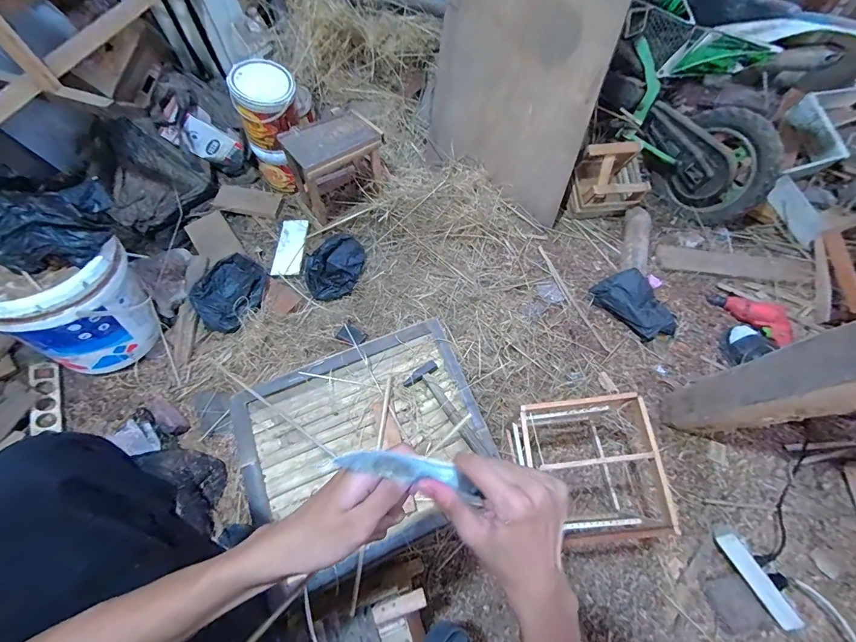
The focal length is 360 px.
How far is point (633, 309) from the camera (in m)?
1.034
